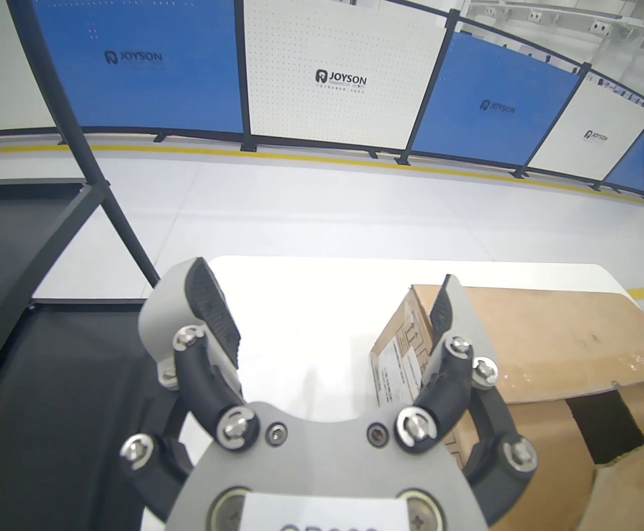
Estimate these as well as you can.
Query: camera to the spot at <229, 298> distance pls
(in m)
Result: Approximately 0.4m
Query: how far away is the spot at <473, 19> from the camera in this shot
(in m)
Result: Approximately 1.7m
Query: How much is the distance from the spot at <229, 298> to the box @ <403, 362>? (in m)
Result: Approximately 0.3m
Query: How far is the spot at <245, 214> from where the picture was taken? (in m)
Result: Approximately 1.5m
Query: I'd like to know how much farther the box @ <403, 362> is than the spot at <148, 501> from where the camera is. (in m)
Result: Approximately 0.2m
